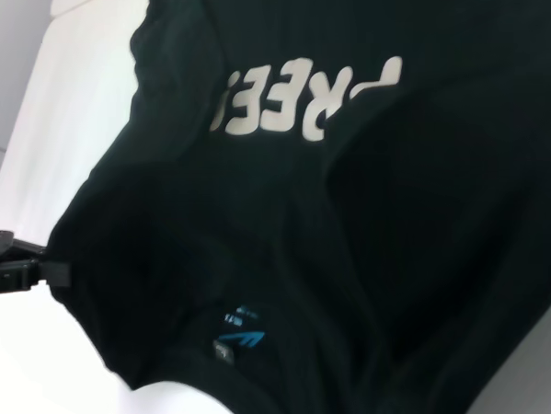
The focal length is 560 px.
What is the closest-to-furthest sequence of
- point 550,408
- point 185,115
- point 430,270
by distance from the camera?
point 550,408
point 430,270
point 185,115

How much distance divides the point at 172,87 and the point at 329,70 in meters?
0.174

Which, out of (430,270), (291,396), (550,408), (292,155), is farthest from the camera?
(292,155)

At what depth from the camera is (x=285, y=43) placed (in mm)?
411

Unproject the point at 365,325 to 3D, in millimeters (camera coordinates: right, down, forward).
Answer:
(47, 61, 289)

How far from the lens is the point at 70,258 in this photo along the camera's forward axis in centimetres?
41.1

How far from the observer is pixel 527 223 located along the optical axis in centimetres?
24.5

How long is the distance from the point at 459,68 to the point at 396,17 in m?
0.064

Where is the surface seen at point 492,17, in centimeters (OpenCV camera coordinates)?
(11.3, -9.8, 29.0)

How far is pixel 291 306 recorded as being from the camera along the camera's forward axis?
0.330 meters

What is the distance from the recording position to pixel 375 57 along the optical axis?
34.1 centimetres

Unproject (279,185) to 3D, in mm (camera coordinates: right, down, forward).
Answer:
(2, -14, 372)

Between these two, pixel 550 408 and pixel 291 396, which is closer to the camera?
pixel 550 408

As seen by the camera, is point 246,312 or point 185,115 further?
point 185,115

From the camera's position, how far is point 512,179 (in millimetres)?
252

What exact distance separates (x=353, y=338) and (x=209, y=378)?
0.120m

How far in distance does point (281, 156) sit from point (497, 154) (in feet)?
0.505

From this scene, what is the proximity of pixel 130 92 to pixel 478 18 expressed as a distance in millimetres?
374

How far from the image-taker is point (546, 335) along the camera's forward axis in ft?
0.754

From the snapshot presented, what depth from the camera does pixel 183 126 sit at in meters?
0.461

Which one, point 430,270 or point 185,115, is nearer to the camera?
point 430,270

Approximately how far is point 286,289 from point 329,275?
3.4 cm

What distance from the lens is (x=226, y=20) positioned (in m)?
0.475
